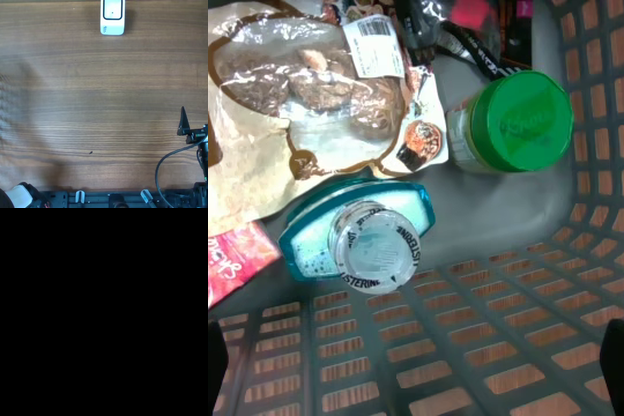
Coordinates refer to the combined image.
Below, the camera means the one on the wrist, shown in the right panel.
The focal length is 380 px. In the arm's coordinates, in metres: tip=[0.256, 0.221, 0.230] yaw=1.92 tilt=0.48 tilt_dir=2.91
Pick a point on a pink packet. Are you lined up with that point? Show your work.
Pink packet: pixel (208, 266)
Where the gripper would land: (381, 296)
Error right in the picture ≈ -0.090 m
Error up in the picture ≈ -0.015 m (measured parallel to the ground, though from here the point appears above the landing spot)
Picture right, in the arm's axes = (cos(yaw), sin(yaw)) = (cos(1.92), sin(1.92)) = (-0.342, 0.940)
Picture up, in the arm's axes = (-sin(yaw), cos(yaw)) = (-0.940, -0.342)
Move = error right × picture right + error up × picture up = -0.090 × (-0.342, 0.940) + (-0.015) × (-0.940, -0.342) = (0.045, -0.079) m
Goal = tip + move = (0.256, 0.221) + (0.045, -0.079) = (0.301, 0.142) m
Length of the move = √(0.045² + (-0.079)²) = 0.091 m
Lined up (within 0.02 m)? 0.091 ≥ 0.02, so no
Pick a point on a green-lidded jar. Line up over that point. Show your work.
Green-lidded jar: pixel (513, 120)
Where the gripper would land: (381, 296)
Error right in the picture ≈ 0.103 m
Error up in the picture ≈ 0.083 m
Picture right, in the arm's axes = (cos(yaw), sin(yaw)) = (cos(1.92), sin(1.92)) = (-0.342, 0.940)
Picture up, in the arm's axes = (-sin(yaw), cos(yaw)) = (-0.940, -0.342)
Move = error right × picture right + error up × picture up = 0.103 × (-0.342, 0.940) + 0.083 × (-0.940, -0.342) = (-0.113, 0.068) m
Goal = tip + move = (0.256, 0.221) + (-0.113, 0.068) = (0.143, 0.289) m
Length of the move = √((-0.113)² + 0.068²) = 0.132 m
Lined up already (within 0.02 m)? 0.132 ≥ 0.02, so no
